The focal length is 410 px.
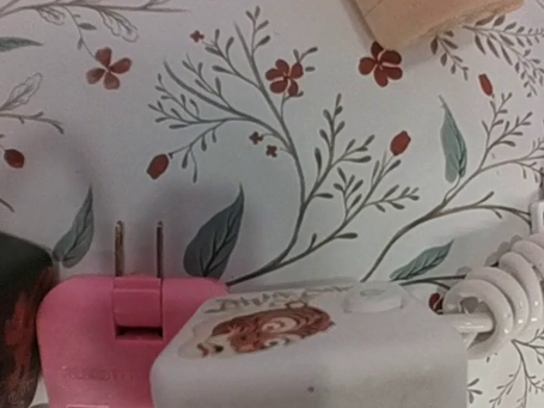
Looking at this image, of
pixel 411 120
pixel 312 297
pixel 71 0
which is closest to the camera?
pixel 312 297

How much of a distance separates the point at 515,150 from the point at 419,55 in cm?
5.9

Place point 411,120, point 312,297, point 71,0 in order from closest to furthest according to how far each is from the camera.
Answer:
point 312,297, point 71,0, point 411,120

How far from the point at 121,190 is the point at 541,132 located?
0.562 ft

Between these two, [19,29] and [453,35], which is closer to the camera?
[19,29]

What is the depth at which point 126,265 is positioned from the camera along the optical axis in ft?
0.408

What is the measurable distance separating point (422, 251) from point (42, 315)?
0.130 metres

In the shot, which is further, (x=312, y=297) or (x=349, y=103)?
(x=349, y=103)

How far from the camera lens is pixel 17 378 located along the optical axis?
0.319ft

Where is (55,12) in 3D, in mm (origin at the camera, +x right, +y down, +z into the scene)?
(-74, -65, 115)

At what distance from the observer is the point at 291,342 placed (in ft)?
0.219

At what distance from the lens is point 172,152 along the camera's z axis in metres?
0.126

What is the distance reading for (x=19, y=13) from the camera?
4.44 inches

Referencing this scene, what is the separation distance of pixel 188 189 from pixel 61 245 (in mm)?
46

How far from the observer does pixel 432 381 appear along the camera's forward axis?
58mm

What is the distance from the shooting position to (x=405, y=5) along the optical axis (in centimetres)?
10.5

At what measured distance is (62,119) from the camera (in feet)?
0.388

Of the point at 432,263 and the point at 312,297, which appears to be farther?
the point at 432,263

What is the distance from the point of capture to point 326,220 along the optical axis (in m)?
0.136

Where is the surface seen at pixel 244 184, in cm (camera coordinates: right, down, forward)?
(-0.9, -0.6, 13.0)

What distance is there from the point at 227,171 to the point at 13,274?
0.071 meters

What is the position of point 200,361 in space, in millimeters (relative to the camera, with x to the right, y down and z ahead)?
(-12, 25, 62)

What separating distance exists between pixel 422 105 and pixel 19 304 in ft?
0.479
